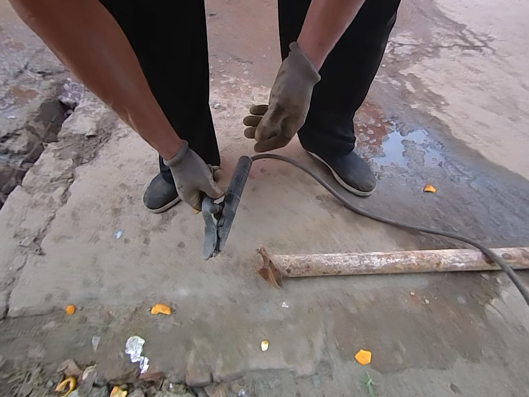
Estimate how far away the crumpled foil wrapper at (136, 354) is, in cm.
45.4
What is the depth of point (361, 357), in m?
0.451
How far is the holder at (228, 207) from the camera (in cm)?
50.8
